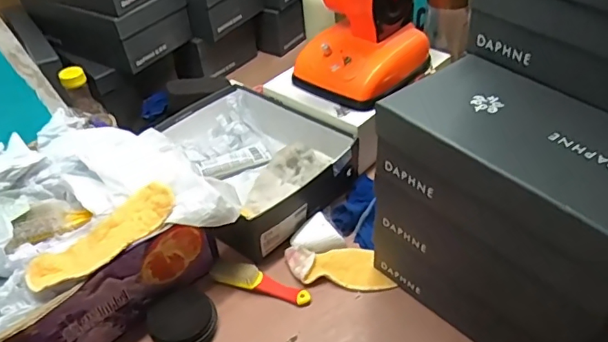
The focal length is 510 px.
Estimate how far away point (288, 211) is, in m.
0.831
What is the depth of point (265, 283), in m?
0.749
